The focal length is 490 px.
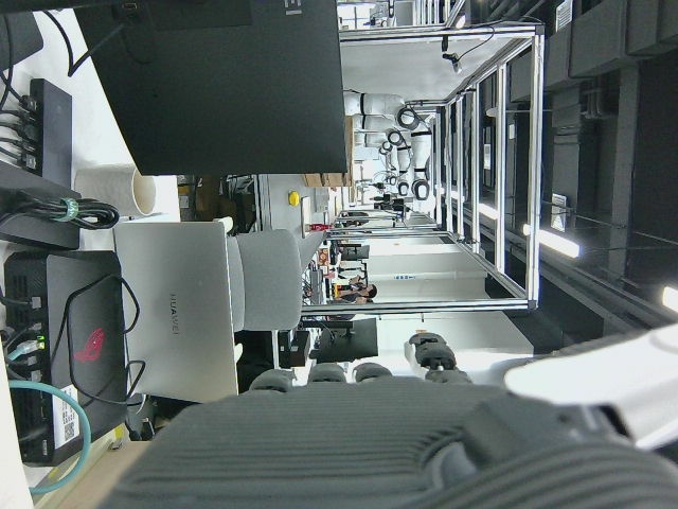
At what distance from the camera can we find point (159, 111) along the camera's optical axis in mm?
681

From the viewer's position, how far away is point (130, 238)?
2.616ft

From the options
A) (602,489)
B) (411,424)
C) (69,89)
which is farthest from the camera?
(69,89)

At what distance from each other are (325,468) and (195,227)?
730 millimetres

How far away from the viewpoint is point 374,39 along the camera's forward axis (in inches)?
72.76

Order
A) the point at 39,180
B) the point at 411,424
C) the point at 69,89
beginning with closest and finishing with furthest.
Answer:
the point at 411,424
the point at 39,180
the point at 69,89

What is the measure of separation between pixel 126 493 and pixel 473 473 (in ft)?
0.179

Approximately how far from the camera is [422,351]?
197 mm

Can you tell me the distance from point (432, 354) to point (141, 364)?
2.496 feet

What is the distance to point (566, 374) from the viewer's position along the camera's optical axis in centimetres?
22.4

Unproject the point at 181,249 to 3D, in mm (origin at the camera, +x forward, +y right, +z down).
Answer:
(784, -253, -13)

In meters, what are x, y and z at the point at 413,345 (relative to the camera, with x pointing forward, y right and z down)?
(0.208, 0.031, 0.037)

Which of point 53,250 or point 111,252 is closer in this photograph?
point 53,250

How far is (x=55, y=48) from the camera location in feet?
2.189

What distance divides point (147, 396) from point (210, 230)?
1.093 ft

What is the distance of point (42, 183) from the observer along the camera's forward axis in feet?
1.962

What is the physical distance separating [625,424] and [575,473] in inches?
6.79

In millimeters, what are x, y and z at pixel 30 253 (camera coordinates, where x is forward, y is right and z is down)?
(616, -390, -5)

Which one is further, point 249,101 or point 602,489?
point 249,101

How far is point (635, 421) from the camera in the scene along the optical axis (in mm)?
207

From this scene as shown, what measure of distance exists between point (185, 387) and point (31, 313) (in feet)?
0.995

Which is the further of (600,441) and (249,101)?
(249,101)

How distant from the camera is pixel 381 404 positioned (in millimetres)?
95
